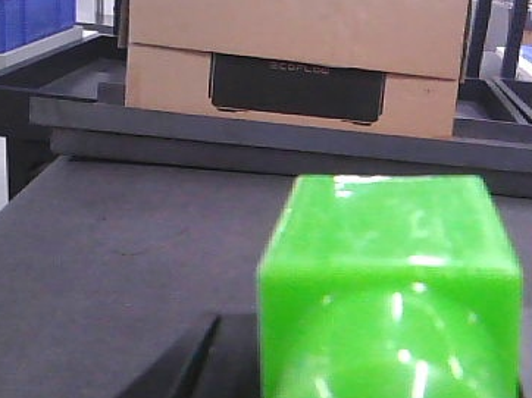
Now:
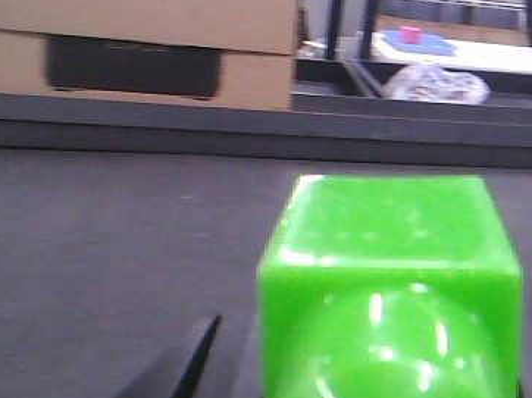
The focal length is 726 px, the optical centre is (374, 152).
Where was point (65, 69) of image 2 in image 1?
[230, 89]
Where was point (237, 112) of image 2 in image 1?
[398, 139]
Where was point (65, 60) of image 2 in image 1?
[230, 80]
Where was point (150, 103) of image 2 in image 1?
[311, 126]
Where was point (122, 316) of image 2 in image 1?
hidden
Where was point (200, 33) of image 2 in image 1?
[365, 54]
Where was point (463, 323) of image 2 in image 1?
moved
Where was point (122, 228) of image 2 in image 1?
hidden
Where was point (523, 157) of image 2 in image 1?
out of view
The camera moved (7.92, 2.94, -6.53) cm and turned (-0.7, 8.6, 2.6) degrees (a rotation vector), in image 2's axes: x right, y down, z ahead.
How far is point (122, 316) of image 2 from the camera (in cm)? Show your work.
Match in image 1: hidden, so can't triangulate
Depth ≈ 64.7 cm
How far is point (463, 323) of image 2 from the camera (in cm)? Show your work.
Match in image 1: it moved, so can't triangulate
Depth ≈ 9.2 cm
